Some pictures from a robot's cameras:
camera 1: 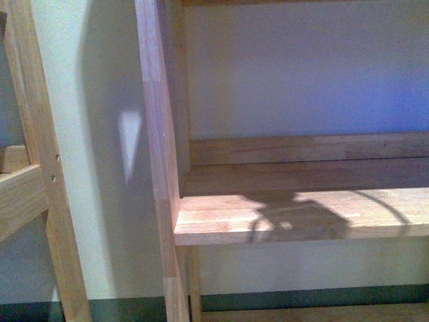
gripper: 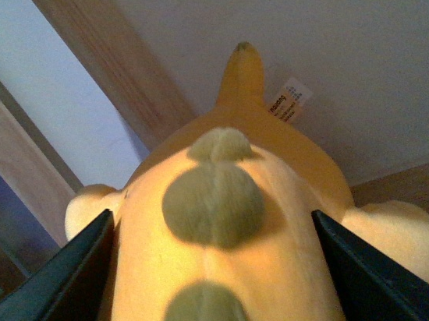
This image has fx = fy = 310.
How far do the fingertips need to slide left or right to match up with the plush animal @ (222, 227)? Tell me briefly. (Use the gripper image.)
0.1cm right.
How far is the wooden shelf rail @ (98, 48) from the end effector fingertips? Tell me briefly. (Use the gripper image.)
approx 22.7cm
